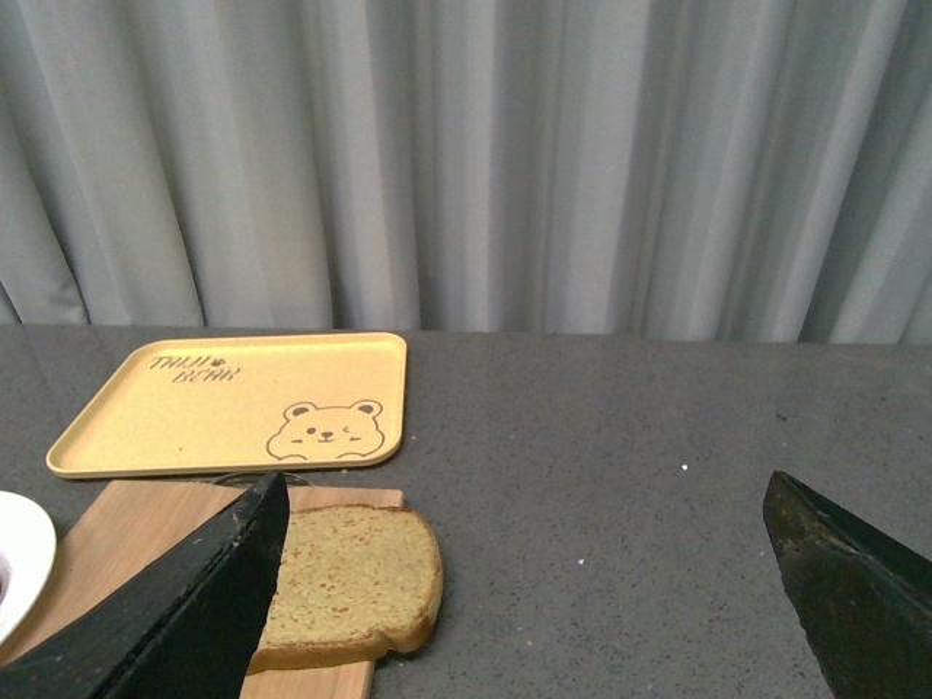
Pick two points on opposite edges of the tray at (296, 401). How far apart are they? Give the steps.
Actual size ≈ 30.9 cm
Opposite edges: (81, 411), (403, 397)
Size in the image = √((403 - 81)² + (411 - 397)²) = 322 px
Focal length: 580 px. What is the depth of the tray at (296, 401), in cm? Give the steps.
Depth = focal length × actual size / size in the image = 580 × 30.9 / 322 = 55.7 cm
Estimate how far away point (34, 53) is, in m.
0.558
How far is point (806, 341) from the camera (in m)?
0.713
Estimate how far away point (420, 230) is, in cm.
69.7
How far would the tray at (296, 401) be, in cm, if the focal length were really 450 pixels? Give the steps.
Depth = focal length × actual size / size in the image = 450 × 30.9 / 322 = 43.2 cm
